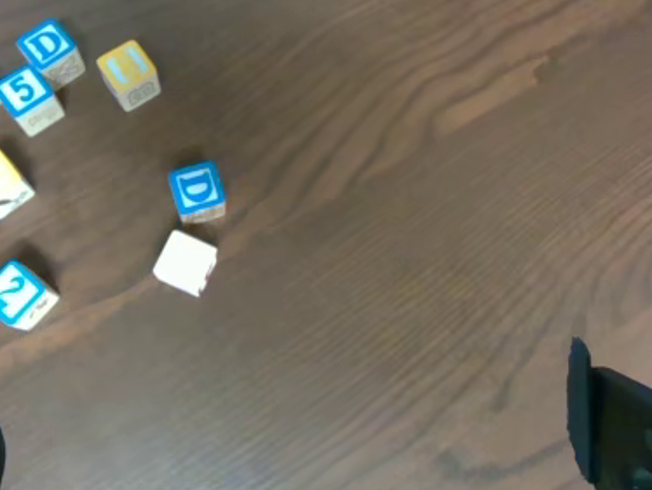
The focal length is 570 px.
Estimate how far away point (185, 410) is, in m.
0.364
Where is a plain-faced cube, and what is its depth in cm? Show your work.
Position in the image: (187, 260)
Edges: (163, 251), (210, 275)
Size in the image = √((210 − 163)² + (275 − 251)²) = 53 px
Actual size ≈ 3.3 cm
Distance from the camera = focal length × actual size ÷ size in the image = 570 × 3.3 ÷ 53 = 35.5 cm
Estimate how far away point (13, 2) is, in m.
0.435
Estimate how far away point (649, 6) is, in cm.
47.4
